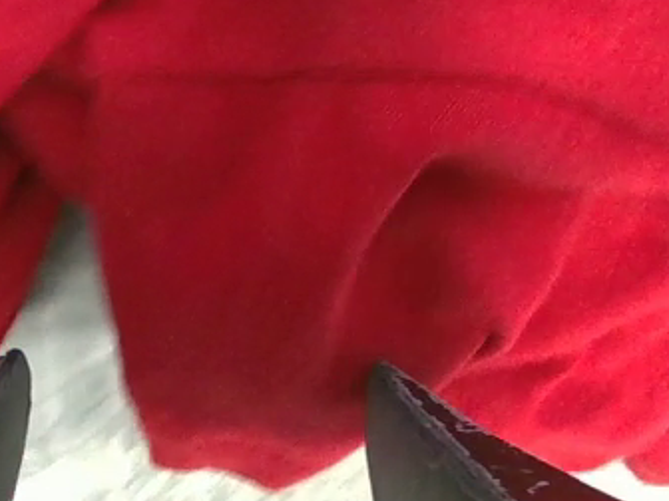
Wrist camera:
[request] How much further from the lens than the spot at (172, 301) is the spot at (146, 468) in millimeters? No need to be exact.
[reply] 58 mm.
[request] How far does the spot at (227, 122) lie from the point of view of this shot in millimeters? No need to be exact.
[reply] 122 mm.
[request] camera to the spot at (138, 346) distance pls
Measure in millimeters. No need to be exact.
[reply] 139 mm.
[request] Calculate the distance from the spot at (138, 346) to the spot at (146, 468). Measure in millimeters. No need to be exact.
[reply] 66 mm.
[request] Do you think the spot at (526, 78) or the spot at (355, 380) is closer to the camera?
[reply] The spot at (526, 78).
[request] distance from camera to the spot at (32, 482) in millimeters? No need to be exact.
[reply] 180 mm.
